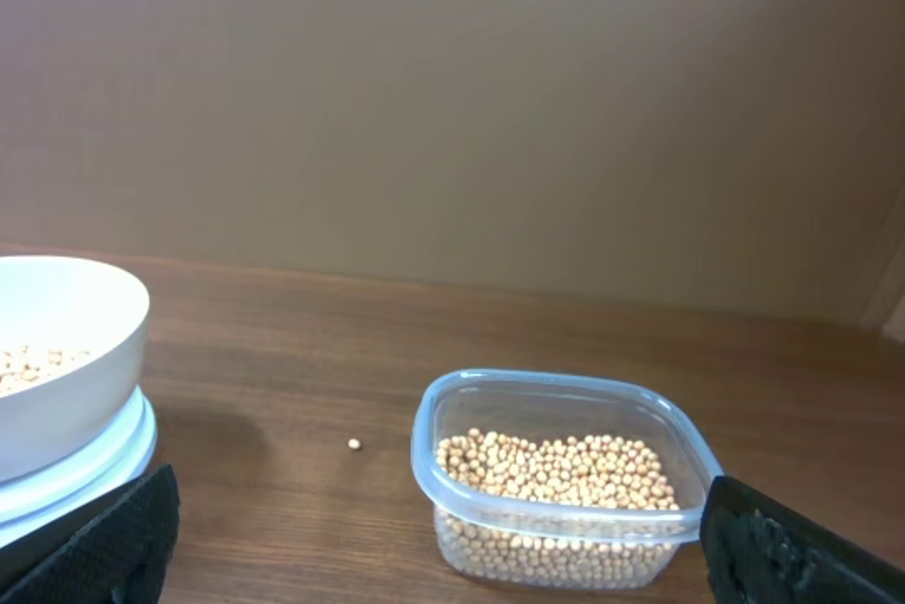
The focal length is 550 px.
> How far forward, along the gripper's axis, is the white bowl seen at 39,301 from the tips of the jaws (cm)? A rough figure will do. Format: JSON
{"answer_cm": 25}
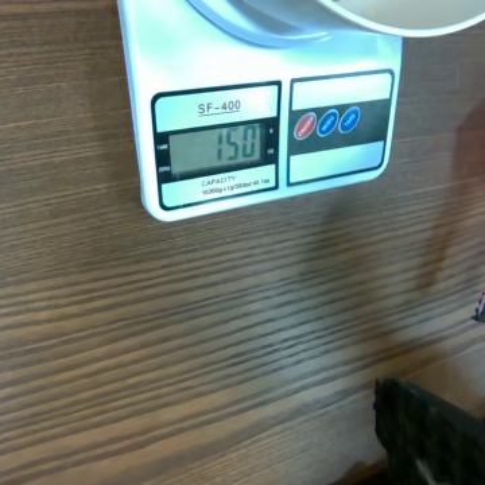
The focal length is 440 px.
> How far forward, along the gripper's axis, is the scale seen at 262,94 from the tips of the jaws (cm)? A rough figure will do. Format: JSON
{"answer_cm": 15}
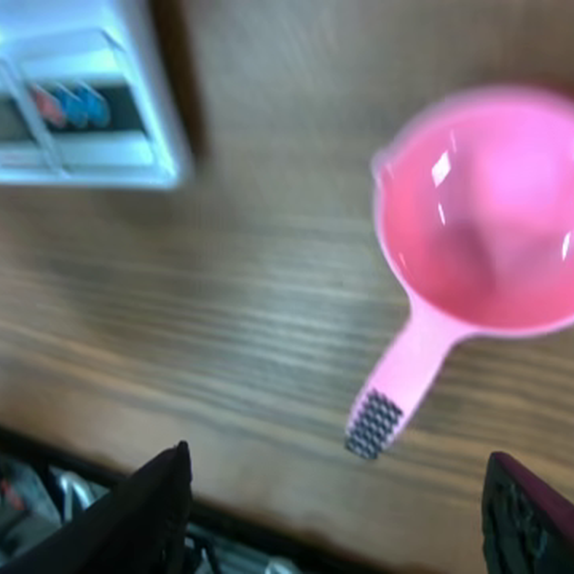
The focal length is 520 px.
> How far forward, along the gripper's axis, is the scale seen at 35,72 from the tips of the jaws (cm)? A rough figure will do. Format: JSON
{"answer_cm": 16}
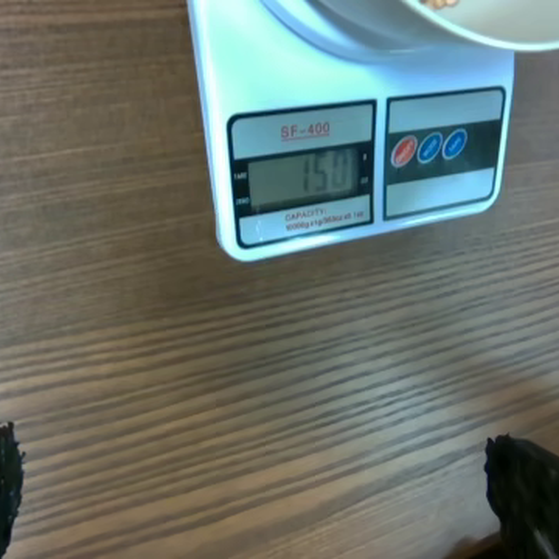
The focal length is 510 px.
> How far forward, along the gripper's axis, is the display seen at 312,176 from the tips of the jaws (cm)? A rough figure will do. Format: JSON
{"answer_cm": 14}
